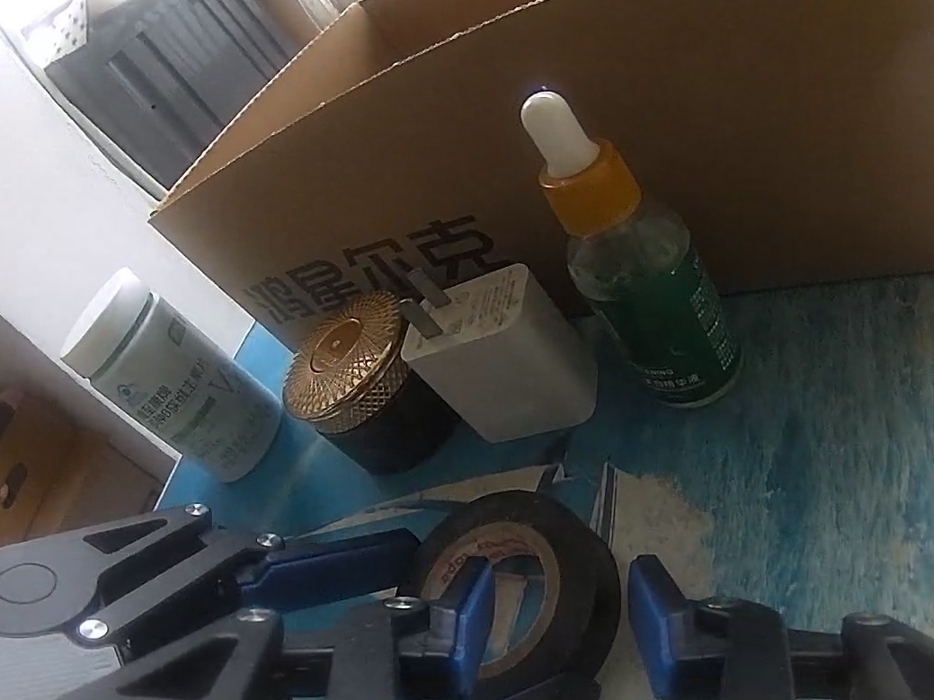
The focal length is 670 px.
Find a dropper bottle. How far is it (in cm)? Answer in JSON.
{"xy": [636, 270], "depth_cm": 16.0}
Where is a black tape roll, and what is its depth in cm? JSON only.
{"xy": [572, 634], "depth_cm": 14.5}
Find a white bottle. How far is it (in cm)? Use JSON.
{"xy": [137, 350], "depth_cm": 24.5}
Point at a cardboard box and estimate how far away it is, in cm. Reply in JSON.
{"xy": [781, 78], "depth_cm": 14.0}
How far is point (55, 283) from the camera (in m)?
0.737
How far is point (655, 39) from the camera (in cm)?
14.0
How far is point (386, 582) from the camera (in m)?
0.189
